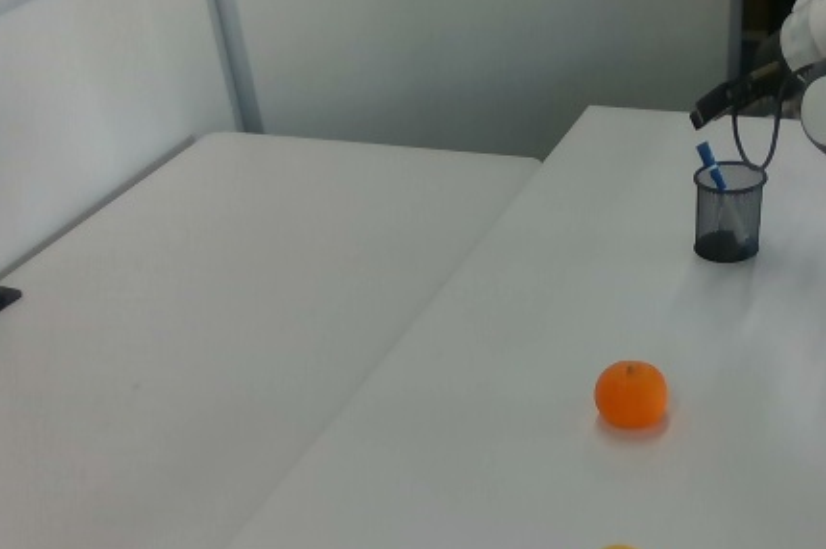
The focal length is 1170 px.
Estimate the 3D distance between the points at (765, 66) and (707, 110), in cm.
9.0
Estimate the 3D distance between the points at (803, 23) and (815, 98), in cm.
13.7
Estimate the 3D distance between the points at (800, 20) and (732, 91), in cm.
11.5
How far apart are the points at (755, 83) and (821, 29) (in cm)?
12.0
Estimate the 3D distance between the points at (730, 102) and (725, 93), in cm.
1.2
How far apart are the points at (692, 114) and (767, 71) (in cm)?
13.0
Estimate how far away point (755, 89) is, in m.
1.32
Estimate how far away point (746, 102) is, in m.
1.35
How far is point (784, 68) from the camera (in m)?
1.28
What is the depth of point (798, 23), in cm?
123.6
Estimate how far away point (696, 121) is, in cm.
140.5
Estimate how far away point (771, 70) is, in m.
1.29
